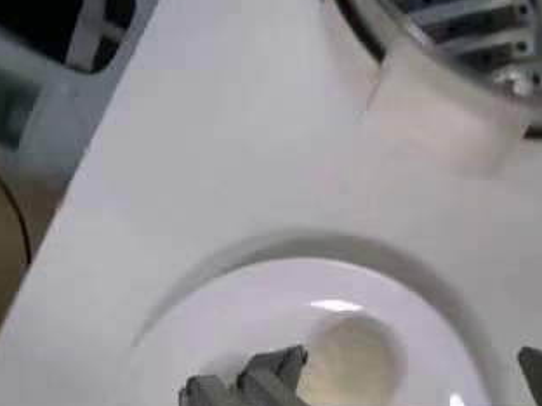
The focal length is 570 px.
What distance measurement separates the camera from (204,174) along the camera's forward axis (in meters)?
0.490

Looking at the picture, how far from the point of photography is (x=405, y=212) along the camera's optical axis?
470mm

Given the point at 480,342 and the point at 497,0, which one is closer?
the point at 497,0

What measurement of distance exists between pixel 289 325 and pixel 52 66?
768 mm

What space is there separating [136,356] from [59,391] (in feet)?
0.220

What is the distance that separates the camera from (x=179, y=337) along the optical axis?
0.458 meters

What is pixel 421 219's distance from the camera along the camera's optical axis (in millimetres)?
468

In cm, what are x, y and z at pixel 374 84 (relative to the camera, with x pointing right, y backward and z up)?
(8.9, -48.0, 10.1)

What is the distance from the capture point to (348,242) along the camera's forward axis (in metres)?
0.472

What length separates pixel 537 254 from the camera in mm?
455

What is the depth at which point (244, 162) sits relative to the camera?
0.488 metres

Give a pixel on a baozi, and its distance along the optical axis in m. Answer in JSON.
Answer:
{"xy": [350, 363], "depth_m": 0.457}

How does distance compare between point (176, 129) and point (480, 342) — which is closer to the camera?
point (480, 342)

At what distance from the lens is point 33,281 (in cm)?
49.4

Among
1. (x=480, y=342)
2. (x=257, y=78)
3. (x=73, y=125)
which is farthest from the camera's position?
(x=73, y=125)

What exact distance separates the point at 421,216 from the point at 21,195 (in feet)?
2.840

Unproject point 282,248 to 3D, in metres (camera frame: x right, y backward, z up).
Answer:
(0.011, -0.477, -0.038)

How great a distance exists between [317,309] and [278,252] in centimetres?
5.7
